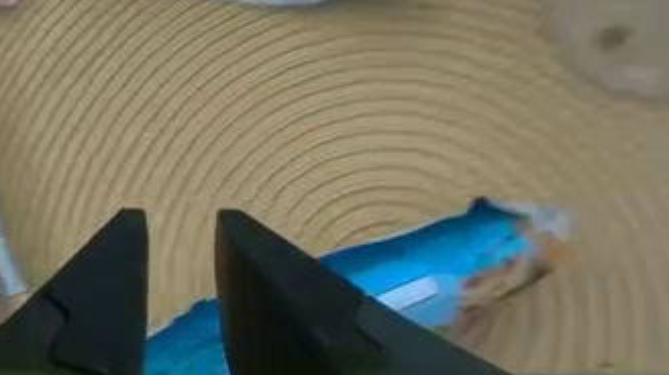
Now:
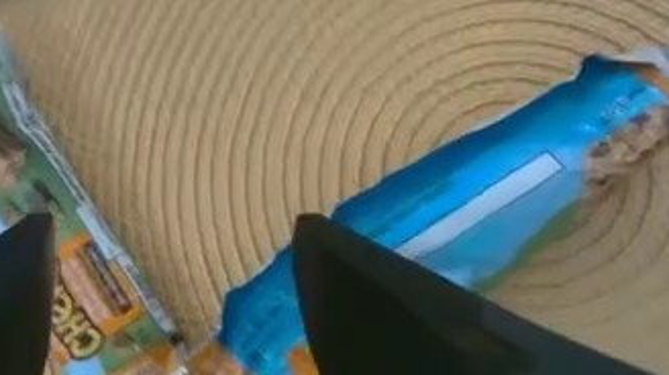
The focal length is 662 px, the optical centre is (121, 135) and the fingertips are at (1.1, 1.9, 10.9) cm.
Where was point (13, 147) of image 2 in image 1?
out of view
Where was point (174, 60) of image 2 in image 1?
[115, 117]
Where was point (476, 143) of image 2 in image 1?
[373, 253]
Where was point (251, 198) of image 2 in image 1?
[160, 262]
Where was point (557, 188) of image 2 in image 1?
[433, 308]
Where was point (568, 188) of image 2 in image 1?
[441, 310]
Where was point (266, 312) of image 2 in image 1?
out of view
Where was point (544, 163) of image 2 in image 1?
[426, 284]
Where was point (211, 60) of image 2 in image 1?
[149, 124]
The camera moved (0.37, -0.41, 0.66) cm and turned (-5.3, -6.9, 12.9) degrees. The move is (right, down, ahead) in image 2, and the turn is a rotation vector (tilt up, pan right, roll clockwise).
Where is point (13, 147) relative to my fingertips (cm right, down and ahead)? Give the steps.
Match in image 1: out of view, so can't triangulate
Depth: about 20.7 cm
Right of the camera = (x - centre x) * depth / focal length = (13 - 121) * 20.7 / 662 = -3.4 cm
Down from the camera = (y - centre y) * depth / focal length = (147 - 135) * 20.7 / 662 = 0.4 cm
From the fingertips = (right, down, depth) - fingertips = (-3.4, 0.4, 20.7) - (1.1, 1.9, 10.9) = (-4.5, -1.5, 9.8) cm
Between the fingers? no
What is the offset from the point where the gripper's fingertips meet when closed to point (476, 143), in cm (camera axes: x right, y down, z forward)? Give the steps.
Match in image 1: (373, 253)
Lens distortion: small
Corrected for the turn = (373, 253) rotated by (5.3, 6.9, -12.9) degrees = (480, 125)
Disparity in y = 125 - 143 = -18 px
Pixels from centre = 125 - 135 = -10 px
Depth = (focal length * move down - pixels from centre * move ahead) / disparity = (662 * (-0.41) - (-10) * 0.66) / (-18) = (-271.42 - (-6.6)) / (-18) = -264.82 / (-18) = 14.7 cm
Right of the camera = (x - centre x) * depth / focal length = (476 - 121) * 14.7 / 662 = 7.9 cm
Down from the camera = (y - centre y) * depth / focal length = (143 - 135) * 14.7 / 662 = 0.2 cm
From the fingertips = (right, down, depth) - fingertips = (7.9, 0.2, 14.7) - (1.1, 1.9, 10.9) = (6.8, -1.7, 3.8) cm
Between the fingers? no
